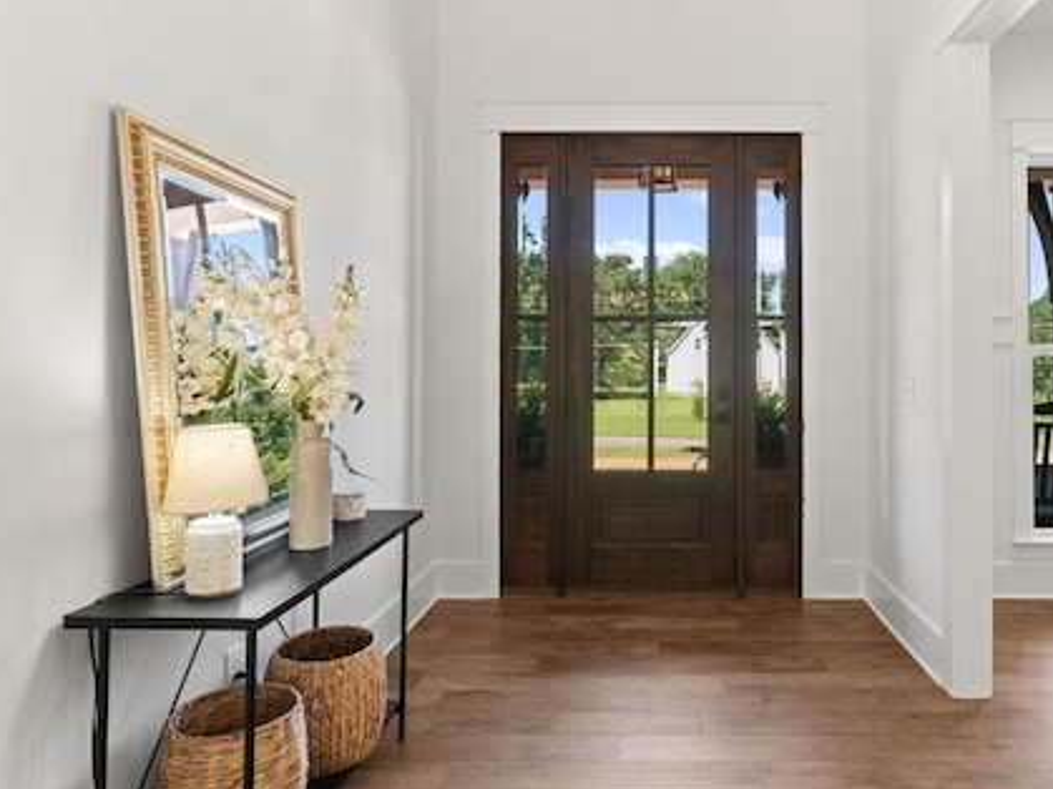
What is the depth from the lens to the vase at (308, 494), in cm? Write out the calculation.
Opposite edges: (311, 420), (310, 551)
Physical size parallel to the image plane ≈ 34.9 cm
Apparent size = √((311 - 310)² + (551 - 420)²) = 131 px
Focal length ≈ 860 px
Distance = focal length · physical size / apparent size = 860 · 34.9 / 131 = 229.1 cm
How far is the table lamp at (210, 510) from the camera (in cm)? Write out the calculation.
Opposite edges: (215, 423), (215, 597)
Physical size parallel to the image plane ≈ 36.0 cm
Apparent size = 597 - 423 = 174 px
Distance = focal length · physical size / apparent size = 860 · 36.0 / 174 = 177.9 cm
